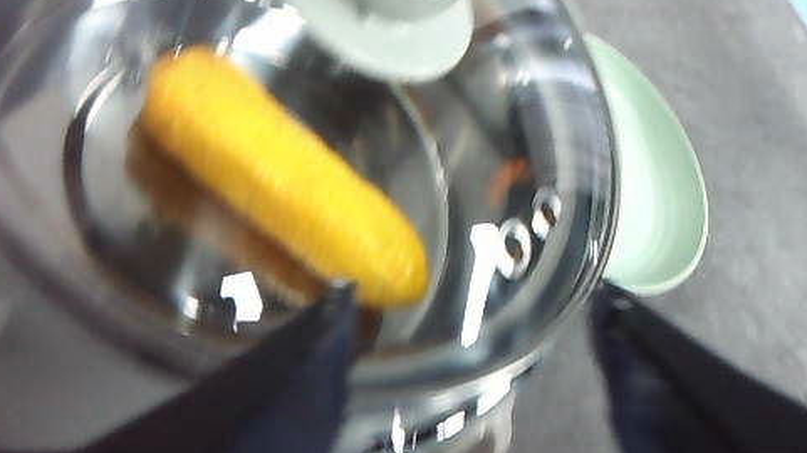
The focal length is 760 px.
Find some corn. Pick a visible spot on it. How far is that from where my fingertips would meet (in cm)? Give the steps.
Where the fingertips would meet: pixel (475, 305), depth: about 13.3 cm
Corn: pixel (212, 116), depth: about 28.7 cm
Ahead = object depth - fingertip depth = 28.7 - 13.3 = 15.4 cm
Right of the fingertips: about -9.9 cm
Down from the fingertips: about -4.0 cm
Distance = sqrt(ahead^2 + right^2 + down^2) = sqrt(15.4^2 + (-9.9)^2 + (-4.0)^2) = 18.7 cm
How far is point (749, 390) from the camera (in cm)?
9.1
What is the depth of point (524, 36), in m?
0.336
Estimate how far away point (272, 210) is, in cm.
29.0
